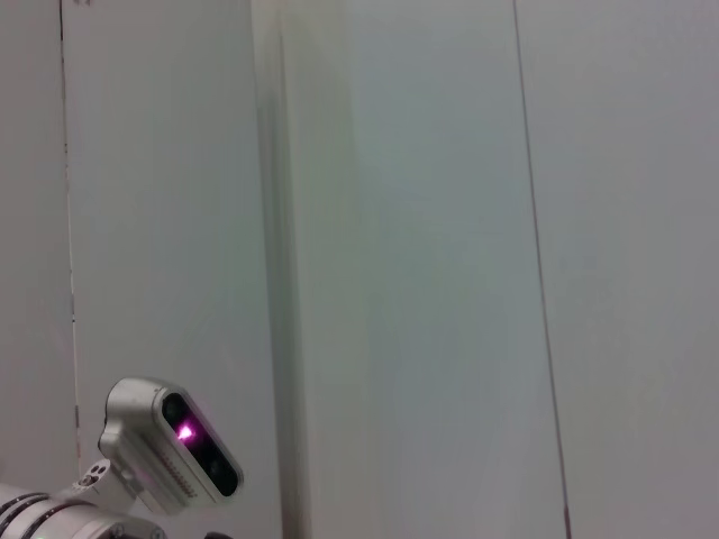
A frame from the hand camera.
Input: Under 450 mm from the camera, the spot at (520, 337)? (yes/no)
Output: no
Input: Estimate the distance that separates the spot at (452, 510) and the spot at (393, 472).
Output: 140 mm
Input: How far is the spot at (96, 212) from where the picture was taken?
Output: 1238 mm
Input: Which one's nearer, the spot at (677, 430) or the spot at (361, 372)?
Output: the spot at (677, 430)
Input: Which has more distance from the camera: the spot at (393, 472) or the spot at (479, 35)?
Output: the spot at (393, 472)
